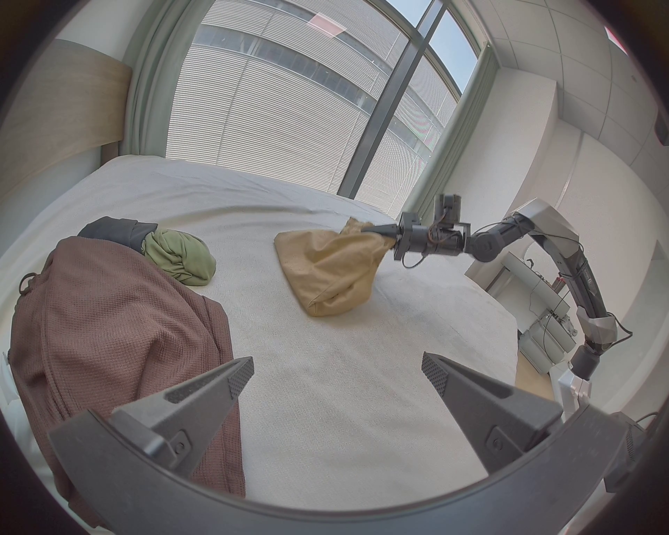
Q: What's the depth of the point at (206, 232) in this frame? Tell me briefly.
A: 13.1 inches from the camera.
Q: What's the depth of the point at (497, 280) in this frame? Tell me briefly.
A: 71.1 inches from the camera.
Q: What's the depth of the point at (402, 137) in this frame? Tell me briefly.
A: 53.0 inches from the camera.
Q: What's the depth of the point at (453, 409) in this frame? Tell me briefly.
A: 2.3 inches from the camera.
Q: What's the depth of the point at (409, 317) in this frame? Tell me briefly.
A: 15.3 inches from the camera.
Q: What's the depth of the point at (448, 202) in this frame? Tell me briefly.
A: 12.8 inches from the camera.
